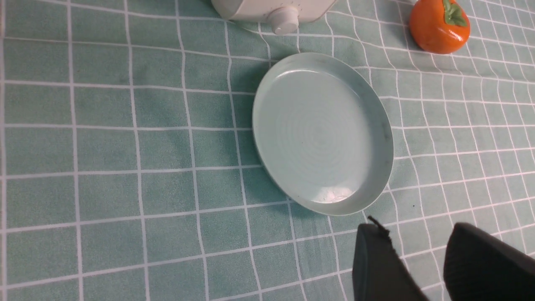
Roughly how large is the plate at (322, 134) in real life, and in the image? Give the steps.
True size ≈ 19.0 cm
Opposite edges: (274, 64), (371, 204)
Size in pixels = √((371 - 274)² + (204 - 64)²) = 170 px
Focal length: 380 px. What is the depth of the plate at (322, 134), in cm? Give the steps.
Depth = focal length × true size / size in pixels = 380 × 19.0 / 170 = 42.5 cm
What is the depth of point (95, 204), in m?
0.300
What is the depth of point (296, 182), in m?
0.398
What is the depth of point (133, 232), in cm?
30.9
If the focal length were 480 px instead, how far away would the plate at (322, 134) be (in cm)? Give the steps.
Depth = focal length × true size / size in pixels = 480 × 19.0 / 170 = 53.6 cm
